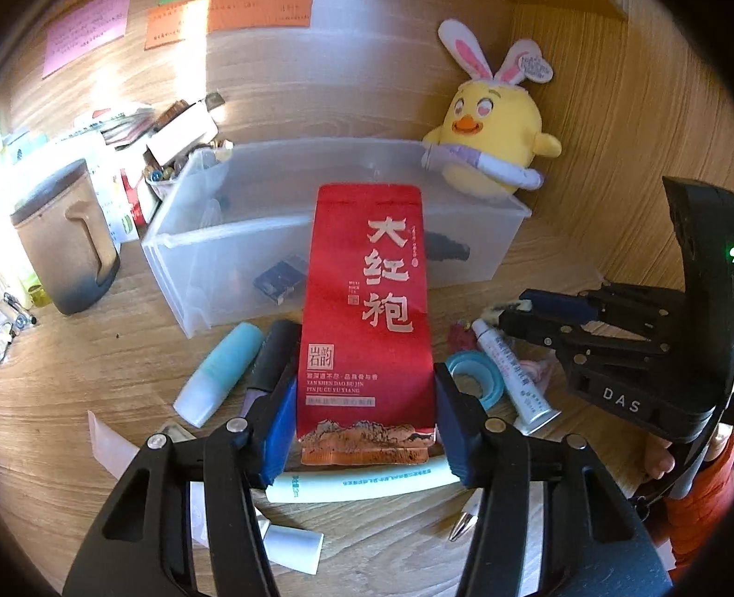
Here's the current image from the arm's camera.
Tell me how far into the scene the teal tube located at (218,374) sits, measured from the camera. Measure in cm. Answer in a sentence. The camera is separated from the teal tube located at (218,374) by 13.8 cm.
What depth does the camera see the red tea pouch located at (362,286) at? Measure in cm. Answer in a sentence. The camera sees the red tea pouch located at (362,286) at a depth of 12.3 cm.
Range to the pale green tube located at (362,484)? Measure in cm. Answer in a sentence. The camera is separated from the pale green tube located at (362,484) by 10.7 cm.
